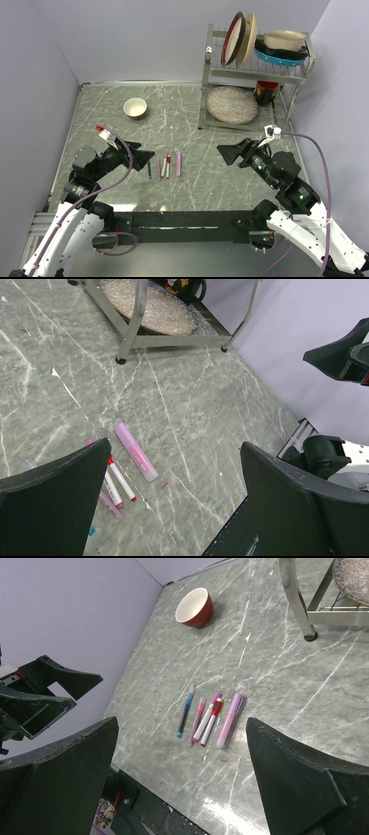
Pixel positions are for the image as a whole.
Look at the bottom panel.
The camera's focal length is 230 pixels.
Input: Must the jaws be moved left so they line up with the thicker lilac-pink tube at (x=229, y=720)?
Output: No.
Input: Must the jaws be moved left so they line up with the thin pink tube at (x=196, y=721)?
Output: No.
Input: Would the gripper still be short of the thin teal-blue tube at (x=185, y=711) after advancing 20 inches in the direction it points?
Output: No.
Input: From the tips of the fingers, how far forward along the approach axis is the thin pink tube at (x=196, y=721)?
Output: The thin pink tube at (x=196, y=721) is 8.2 inches ahead.
Input: How far does the hand need to go straight ahead to be even with the thicker lilac-pink tube at (x=229, y=720)?
Output: Still 6.7 inches.
